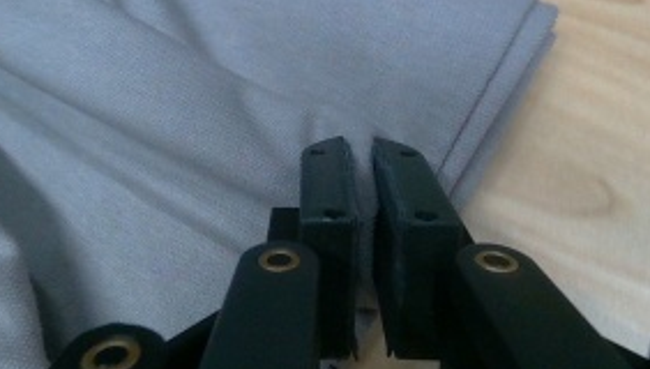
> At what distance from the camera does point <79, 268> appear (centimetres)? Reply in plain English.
The distance between the lens and point <79, 268> is 9.6 cm.
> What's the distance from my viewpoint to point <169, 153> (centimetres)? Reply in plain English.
The camera is separated from point <169, 153> by 10.7 cm.
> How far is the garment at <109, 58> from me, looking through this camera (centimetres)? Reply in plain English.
The picture puts the garment at <109, 58> at a depth of 11.8 cm.
